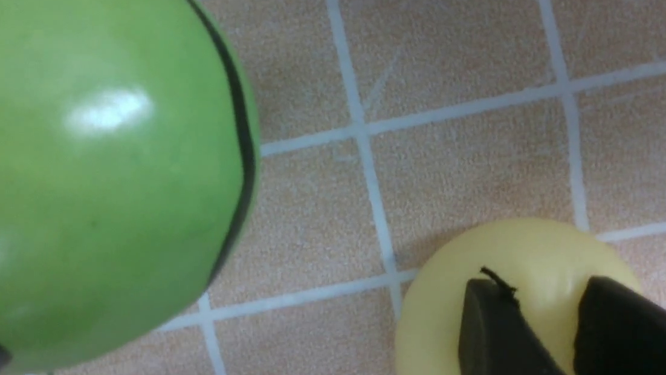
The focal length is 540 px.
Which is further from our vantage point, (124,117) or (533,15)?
(533,15)

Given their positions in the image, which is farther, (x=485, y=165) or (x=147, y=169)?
(x=485, y=165)

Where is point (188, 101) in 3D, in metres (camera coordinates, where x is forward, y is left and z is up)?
(0.077, 0.020, 0.012)

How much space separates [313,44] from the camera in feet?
0.425

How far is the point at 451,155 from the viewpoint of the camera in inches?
5.23

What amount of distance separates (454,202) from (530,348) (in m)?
0.049

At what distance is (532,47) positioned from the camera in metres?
0.129

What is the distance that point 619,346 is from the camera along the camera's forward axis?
95mm

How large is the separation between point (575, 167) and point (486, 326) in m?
0.055

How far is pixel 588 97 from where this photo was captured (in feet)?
0.428

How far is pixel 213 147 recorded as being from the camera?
0.081 m

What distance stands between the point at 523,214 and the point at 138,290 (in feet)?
0.307

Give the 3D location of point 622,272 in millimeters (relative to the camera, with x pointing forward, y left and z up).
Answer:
(115, -60, -18)

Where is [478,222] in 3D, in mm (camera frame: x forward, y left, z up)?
(135, -36, -9)

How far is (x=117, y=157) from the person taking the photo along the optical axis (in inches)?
2.73

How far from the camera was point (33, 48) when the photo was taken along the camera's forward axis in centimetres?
6.4

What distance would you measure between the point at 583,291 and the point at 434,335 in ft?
0.104

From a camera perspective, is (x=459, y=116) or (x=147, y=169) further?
(x=459, y=116)

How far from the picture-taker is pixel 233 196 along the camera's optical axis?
8.7 cm

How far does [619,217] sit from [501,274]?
1.63 inches

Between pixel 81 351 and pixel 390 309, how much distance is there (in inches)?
3.03
